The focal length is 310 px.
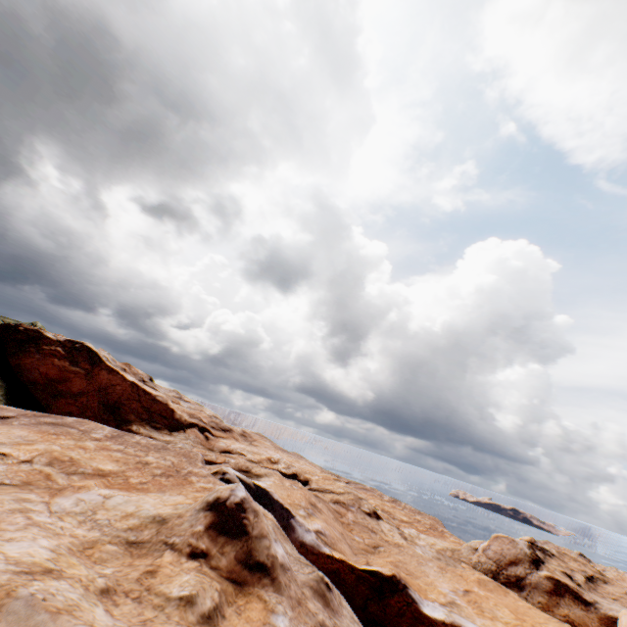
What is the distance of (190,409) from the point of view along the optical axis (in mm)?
59031

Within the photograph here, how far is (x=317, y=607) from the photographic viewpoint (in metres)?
14.1

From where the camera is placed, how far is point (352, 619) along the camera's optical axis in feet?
51.3

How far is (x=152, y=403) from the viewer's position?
1603 inches

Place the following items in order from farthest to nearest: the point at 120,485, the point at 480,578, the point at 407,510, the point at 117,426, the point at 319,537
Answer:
the point at 407,510
the point at 117,426
the point at 480,578
the point at 319,537
the point at 120,485

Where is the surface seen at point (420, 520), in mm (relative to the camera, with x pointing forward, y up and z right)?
(50938, -33667, 17430)

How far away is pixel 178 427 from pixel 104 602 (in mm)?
35480

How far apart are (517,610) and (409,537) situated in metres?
12.2

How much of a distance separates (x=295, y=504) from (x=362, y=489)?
37556 millimetres

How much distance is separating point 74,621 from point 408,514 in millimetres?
55199

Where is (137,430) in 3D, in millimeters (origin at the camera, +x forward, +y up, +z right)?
(36719, -13712, -20597)

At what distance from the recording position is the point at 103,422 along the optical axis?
34.9 meters

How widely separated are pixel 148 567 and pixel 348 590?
14.7 m

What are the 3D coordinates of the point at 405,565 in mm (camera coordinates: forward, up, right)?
(25672, -20658, 7501)

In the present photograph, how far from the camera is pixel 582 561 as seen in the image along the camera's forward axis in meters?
47.4

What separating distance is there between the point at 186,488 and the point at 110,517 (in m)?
5.87

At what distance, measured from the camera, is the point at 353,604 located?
20469mm

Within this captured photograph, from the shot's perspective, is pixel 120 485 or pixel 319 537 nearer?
pixel 120 485

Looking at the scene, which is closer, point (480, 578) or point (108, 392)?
point (480, 578)

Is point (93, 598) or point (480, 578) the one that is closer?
point (93, 598)

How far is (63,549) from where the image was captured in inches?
460

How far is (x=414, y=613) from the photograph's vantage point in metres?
19.2

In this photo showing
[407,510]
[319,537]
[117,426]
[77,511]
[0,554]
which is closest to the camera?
[0,554]
